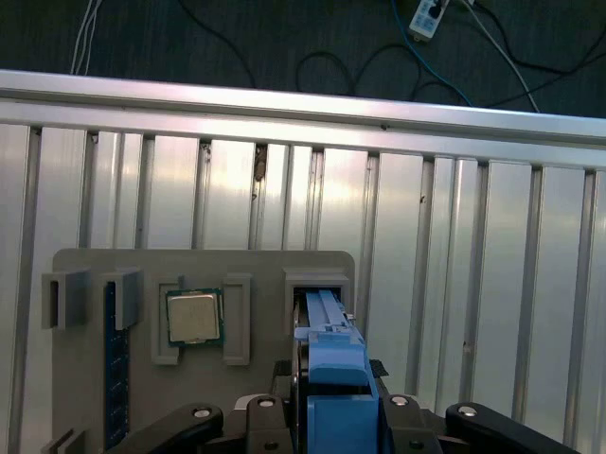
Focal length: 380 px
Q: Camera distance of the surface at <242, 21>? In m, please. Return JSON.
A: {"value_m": 1.101}
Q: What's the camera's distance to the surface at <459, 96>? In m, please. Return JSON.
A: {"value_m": 1.117}
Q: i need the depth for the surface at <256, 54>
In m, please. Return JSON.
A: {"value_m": 1.102}
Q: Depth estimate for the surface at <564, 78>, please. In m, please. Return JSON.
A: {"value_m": 1.128}
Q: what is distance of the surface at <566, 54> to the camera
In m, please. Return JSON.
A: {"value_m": 1.128}
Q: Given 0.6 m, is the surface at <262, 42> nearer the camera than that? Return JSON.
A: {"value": false}
